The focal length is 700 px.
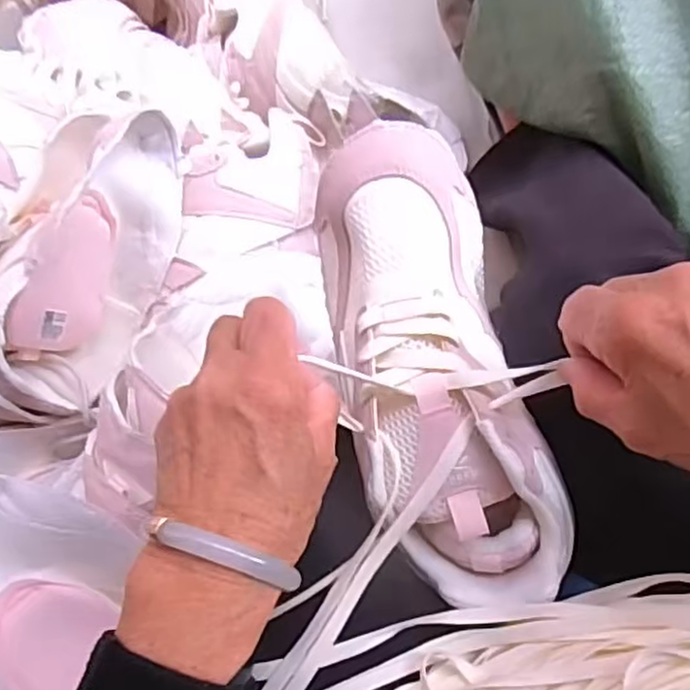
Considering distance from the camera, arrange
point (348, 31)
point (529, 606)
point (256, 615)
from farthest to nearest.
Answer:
point (348, 31) → point (529, 606) → point (256, 615)

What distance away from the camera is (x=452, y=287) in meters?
0.367

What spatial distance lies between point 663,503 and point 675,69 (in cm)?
33.0

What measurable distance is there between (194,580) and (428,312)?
17.1 centimetres

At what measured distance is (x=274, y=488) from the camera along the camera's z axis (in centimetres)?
25.9

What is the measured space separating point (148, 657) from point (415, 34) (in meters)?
0.779

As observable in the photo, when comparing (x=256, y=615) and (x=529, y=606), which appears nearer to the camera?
(x=256, y=615)

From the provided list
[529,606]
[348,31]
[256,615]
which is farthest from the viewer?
[348,31]

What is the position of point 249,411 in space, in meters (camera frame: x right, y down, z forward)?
(-0.036, 0.028, 0.260)

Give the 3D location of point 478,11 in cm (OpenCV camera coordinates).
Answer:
(10.1, -24.0, 59.0)

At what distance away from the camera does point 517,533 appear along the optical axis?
0.349 metres

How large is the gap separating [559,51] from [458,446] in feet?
1.154

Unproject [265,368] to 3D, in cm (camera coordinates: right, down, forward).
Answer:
(-3.0, 1.3, 26.9)

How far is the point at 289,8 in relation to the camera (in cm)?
70.4

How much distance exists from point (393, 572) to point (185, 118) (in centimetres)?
52.7

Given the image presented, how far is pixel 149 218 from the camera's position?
1.880 feet

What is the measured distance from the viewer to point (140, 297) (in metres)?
0.601

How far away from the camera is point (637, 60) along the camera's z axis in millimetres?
523

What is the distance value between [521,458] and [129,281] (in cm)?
38.9

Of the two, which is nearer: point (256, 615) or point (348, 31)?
point (256, 615)

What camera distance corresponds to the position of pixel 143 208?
56.7cm

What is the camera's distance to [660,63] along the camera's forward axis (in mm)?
524

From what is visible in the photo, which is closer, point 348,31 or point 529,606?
point 529,606
